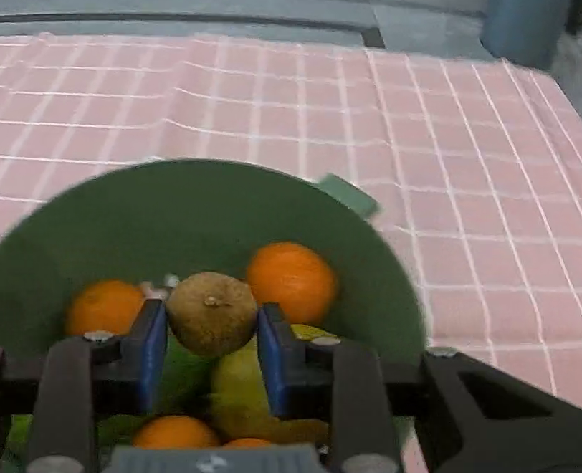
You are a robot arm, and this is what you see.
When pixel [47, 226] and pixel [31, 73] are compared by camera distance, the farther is pixel [31, 73].
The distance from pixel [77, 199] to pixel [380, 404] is 8 inches.
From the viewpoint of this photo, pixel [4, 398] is 3 inches away.
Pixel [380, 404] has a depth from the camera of 3 inches.
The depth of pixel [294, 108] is 18 inches.
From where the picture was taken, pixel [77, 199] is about 10 inches away.
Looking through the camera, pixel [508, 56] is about 55 inches away.
